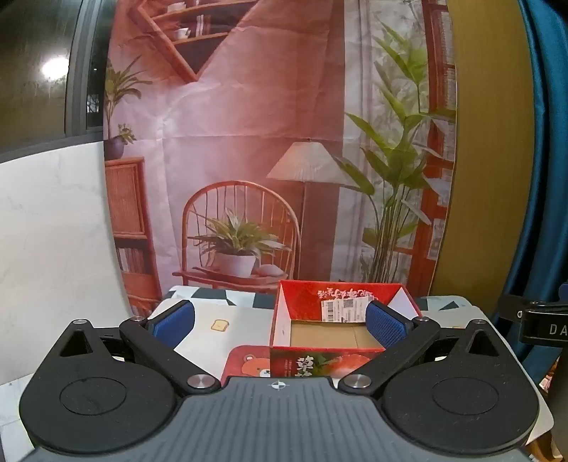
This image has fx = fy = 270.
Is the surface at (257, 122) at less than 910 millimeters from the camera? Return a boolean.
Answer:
True
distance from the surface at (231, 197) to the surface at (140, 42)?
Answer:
652 millimeters.
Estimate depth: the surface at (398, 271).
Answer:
832 millimeters.
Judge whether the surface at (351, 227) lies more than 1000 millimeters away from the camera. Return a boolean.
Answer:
False
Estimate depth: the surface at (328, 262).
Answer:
851 millimeters.
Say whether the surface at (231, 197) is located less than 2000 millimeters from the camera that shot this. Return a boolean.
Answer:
True
